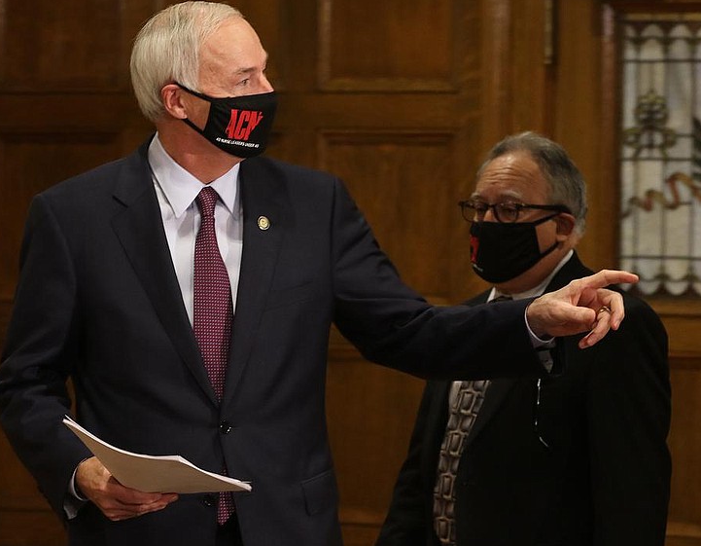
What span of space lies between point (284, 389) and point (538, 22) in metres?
2.88

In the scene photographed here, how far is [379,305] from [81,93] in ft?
10.2

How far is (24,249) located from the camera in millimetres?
4819

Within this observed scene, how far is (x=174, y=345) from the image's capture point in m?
4.59

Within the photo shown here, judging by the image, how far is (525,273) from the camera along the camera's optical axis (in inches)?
221

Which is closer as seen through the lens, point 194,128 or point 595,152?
point 194,128

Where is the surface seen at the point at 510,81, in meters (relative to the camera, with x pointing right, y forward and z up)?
(0.49, 7.37, 0.58)

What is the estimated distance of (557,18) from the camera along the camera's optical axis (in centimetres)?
741

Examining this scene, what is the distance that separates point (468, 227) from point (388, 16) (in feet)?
2.29

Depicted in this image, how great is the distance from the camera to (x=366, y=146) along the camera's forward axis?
24.8 feet

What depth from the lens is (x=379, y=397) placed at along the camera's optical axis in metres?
7.53

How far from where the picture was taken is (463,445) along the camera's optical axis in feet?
17.9

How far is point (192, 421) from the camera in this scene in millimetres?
4586

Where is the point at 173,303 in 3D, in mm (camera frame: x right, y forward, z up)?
(-337, 4614, -57)

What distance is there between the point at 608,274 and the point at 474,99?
322cm

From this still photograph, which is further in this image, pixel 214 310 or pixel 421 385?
pixel 421 385

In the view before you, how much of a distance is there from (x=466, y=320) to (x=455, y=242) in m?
2.68

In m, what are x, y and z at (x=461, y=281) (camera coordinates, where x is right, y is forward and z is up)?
(0.34, 7.41, -0.03)

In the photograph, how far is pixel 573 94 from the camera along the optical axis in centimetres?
742

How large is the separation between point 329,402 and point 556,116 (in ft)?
3.73

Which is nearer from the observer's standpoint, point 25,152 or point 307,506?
point 307,506
